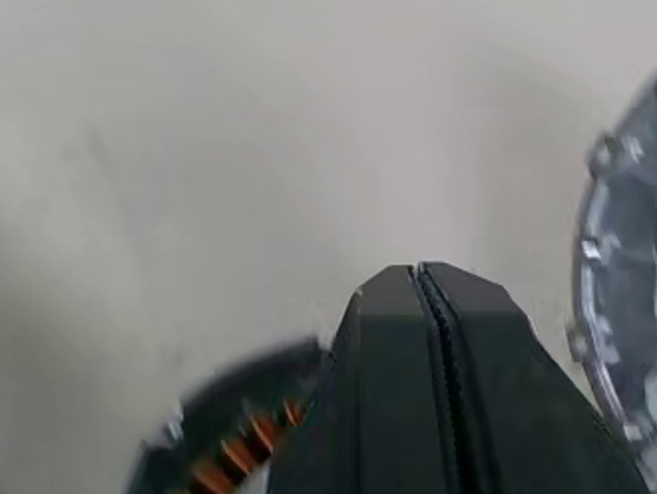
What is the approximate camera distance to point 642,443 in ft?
0.443

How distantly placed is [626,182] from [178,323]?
3.68 inches

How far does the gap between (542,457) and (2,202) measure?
6.17 inches

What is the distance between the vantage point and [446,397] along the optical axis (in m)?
0.070

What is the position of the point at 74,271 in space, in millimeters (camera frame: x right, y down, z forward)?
(-56, 5, 174)

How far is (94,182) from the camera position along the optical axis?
0.625 feet

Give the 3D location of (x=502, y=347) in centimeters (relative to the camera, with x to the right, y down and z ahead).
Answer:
(1.6, 0.9, 7.3)

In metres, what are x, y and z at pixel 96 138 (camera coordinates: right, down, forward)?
(-0.059, -0.028, 0.199)

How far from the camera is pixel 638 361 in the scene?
13.8 centimetres

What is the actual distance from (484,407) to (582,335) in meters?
0.084

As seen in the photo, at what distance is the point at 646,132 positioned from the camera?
0.460 ft

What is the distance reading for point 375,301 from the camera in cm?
8.2

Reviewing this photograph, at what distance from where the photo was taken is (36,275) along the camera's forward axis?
17.4 cm

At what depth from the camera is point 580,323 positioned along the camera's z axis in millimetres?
145

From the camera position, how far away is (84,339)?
0.540 feet
